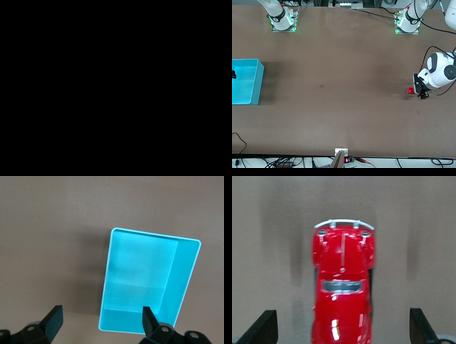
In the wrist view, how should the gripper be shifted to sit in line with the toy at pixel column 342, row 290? 0 mm left and 22 mm up
